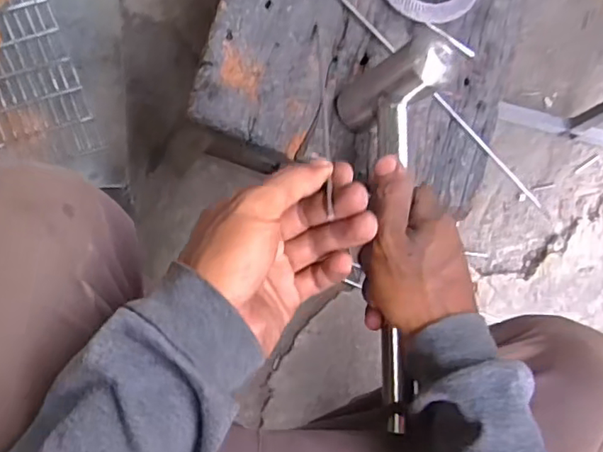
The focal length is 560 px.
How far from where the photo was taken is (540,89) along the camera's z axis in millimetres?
997

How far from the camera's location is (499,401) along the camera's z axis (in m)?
0.305

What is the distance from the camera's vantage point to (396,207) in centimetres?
37.8

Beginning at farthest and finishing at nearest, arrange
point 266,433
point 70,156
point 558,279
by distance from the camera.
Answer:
point 558,279
point 70,156
point 266,433

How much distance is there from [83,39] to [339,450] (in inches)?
24.21

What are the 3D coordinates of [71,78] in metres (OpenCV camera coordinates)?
(-0.269, -0.169, 0.649)

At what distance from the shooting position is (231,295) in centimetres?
27.4

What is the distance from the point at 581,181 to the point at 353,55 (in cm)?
65.3

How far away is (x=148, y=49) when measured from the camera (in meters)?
0.843

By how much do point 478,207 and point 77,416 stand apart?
80.5cm

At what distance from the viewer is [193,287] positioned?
0.888 feet

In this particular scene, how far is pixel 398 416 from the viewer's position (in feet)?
1.258

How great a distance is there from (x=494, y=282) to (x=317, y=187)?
68.1 cm

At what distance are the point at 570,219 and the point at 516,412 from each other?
29.59 inches

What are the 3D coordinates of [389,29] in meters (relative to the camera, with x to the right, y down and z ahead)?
(0.068, -0.158, 0.492)

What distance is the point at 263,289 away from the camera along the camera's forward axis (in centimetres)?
32.9

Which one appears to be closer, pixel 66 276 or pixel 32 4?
pixel 66 276

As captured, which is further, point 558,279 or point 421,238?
point 558,279

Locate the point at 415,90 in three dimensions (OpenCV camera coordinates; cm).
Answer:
(7.3, -8.8, 39.7)

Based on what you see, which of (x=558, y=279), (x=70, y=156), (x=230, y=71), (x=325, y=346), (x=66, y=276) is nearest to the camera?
(x=66, y=276)

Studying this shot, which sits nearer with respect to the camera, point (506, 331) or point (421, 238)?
point (421, 238)

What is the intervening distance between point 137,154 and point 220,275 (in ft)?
1.980

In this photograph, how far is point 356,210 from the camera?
311 millimetres
